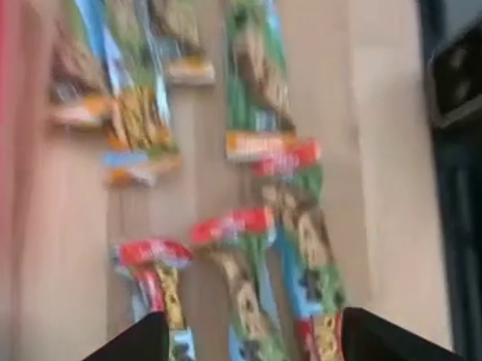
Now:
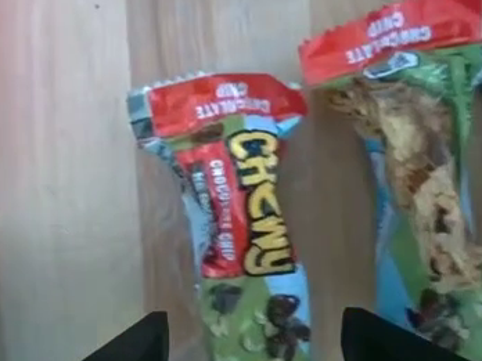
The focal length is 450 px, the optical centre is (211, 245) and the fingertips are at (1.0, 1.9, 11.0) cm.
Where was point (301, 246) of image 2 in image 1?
[191, 322]
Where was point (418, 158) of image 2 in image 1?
[237, 278]
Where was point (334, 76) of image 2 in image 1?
[205, 242]
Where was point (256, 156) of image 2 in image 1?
[168, 277]
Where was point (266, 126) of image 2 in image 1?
[173, 263]
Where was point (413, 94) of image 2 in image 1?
[235, 252]
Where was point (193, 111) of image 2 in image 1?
[140, 254]
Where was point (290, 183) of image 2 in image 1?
[185, 290]
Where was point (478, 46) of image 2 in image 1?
[263, 233]
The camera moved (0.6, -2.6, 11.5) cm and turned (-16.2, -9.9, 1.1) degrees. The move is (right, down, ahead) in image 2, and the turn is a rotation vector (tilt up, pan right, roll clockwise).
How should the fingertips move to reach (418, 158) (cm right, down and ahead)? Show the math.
In image 1: (237, 278)
Lens distortion: small
Without the rotation = (237, 278) rotated by (16.2, 9.9, -1.1) degrees = (318, 147)
Shift in x = 318 - 418 = -100 px
Pixels from centre = 318 - 211 = 107 px
Depth = (focal length × move right - pixels from centre × move ahead) / shift = (450 × 0.6 - 107 × 11.5) / (-100) = (270 - 1230.5) / (-100) = -960.5 / (-100) = 9.6 cm
Right of the camera = (x - centre x) × depth / focal length = (418 - 211) × 9.6 / 450 = 4.4 cm
Down from the camera = (y - centre y) × depth / focal length = (158 - 245) × 9.6 / 450 = -1.9 cm
From the fingertips = (right, down, depth) - fingertips = (4.4, -1.9, 9.6) - (1.0, 1.9, 11.0) = (3.4, -3.8, -1.4) cm
Between the fingers? no
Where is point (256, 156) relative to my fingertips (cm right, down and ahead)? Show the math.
In image 1: (168, 277)
Lens distortion: small, but the parallax is too slight for a reliable depth
Depth by eye ≈ 9.9 cm
Right of the camera = (x - centre x) × depth / focal length = (256 - 211) × 9.9 / 450 = 1.0 cm
Down from the camera = (y - centre y) × depth / focal length = (156 - 245) × 9.9 / 450 = -2.0 cm
From the fingertips = (right, down, depth) - fingertips = (1.0, -2.0, 9.9) - (1.0, 1.9, 11.0) = (0.0, -3.9, -1.1) cm
Between the fingers? no
